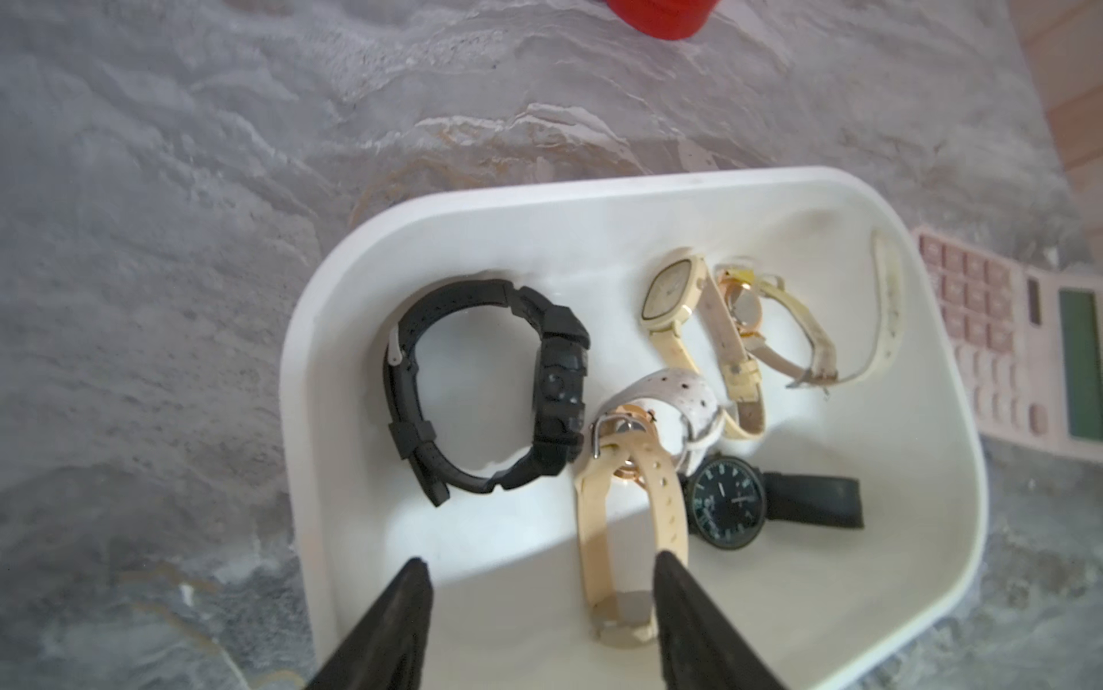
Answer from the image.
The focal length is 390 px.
Prompt: Which is it in the photo: is the chunky black watch at [565, 338] to the left or to the right of the slim black watch at [737, 497]?
Response: left

Prompt: Does the chunky black watch at [565, 338] have a width below 4 centimetres? Answer yes or no.
Response: no

Prompt: Down or up in the picture: which way must the slim black watch at [737, 497] go to end up at the beige watch at [683, 291]?
Response: up

Prompt: Does the chunky black watch at [565, 338] need to move down or up in the image so that it reaches the slim black watch at [737, 497]?
Response: down

